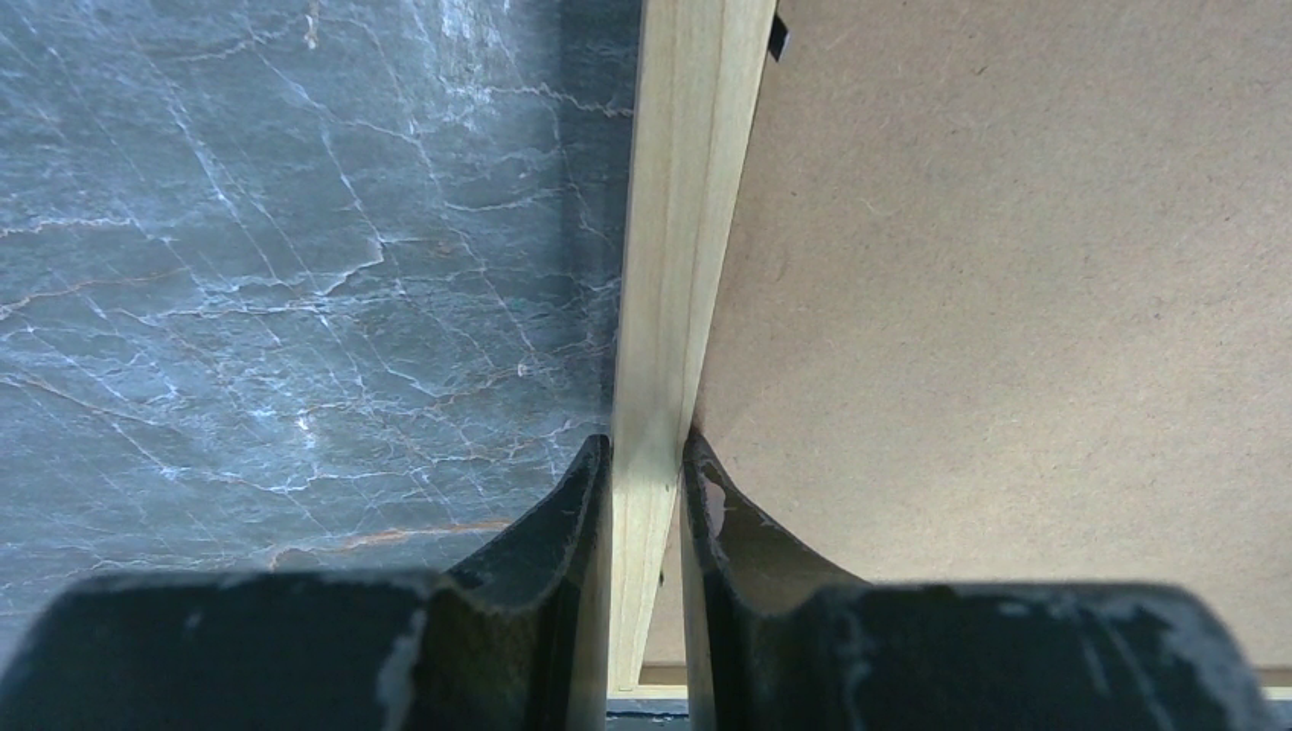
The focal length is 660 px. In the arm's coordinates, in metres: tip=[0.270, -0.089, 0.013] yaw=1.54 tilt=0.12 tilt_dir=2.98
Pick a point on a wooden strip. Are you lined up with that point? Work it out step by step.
Wooden strip: pixel (701, 34)
Going straight down, the gripper lands at: (648, 449)
Gap right in the picture ≈ 0.007 m
Gap up in the picture ≈ 0.089 m
Picture right, in the arm's axes = (cos(yaw), sin(yaw)) = (cos(1.54), sin(1.54)) = (0.031, 1.000)
Picture up, in the arm's axes = (-sin(yaw), cos(yaw)) = (-1.000, 0.031)
Move = gap right · picture right + gap up · picture up = 0.007 · (0.031, 1.000) + 0.089 · (-1.000, 0.031) = (-0.089, 0.010) m
Target = tip + move = (0.270, -0.089) + (-0.089, 0.010) = (0.181, -0.079) m
Distance to move = √((-0.089)² + 0.010²) = 0.090 m
Lined up (within 0.02 m)? 0.090 ≥ 0.02, so no
